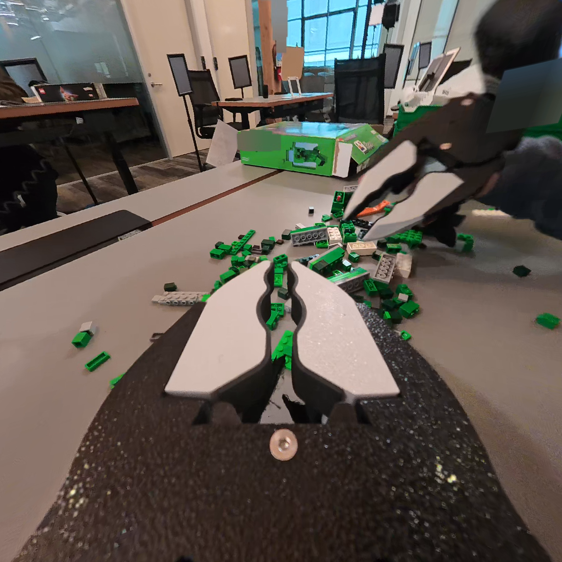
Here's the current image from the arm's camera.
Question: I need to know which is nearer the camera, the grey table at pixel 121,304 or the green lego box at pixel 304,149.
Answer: grey table

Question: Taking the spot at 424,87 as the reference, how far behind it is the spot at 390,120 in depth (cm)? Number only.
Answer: 201.4

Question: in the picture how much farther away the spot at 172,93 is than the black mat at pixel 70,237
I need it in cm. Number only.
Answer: 307.7

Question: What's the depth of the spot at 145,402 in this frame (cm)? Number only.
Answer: 6.1

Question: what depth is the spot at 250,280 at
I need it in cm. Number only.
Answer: 10.9

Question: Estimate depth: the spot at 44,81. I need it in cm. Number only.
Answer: 168.7

